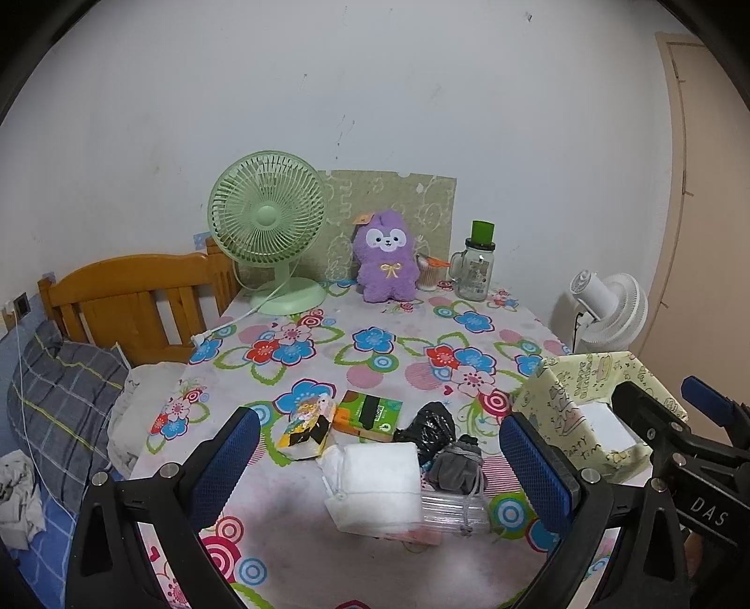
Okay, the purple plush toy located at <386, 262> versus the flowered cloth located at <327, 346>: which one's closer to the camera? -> flowered cloth
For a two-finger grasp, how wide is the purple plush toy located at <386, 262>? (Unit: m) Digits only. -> 0.135
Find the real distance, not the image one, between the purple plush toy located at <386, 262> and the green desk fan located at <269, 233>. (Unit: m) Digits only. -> 0.264
